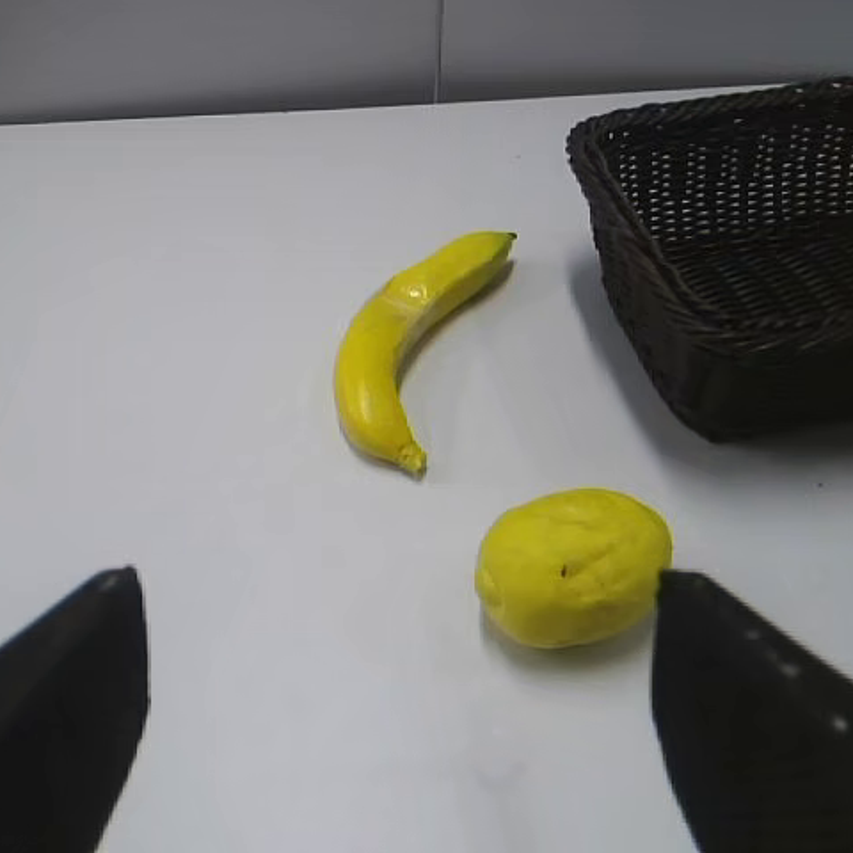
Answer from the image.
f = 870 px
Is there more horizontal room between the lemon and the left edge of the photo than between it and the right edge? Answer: Yes.
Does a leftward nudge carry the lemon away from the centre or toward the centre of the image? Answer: Toward the centre.
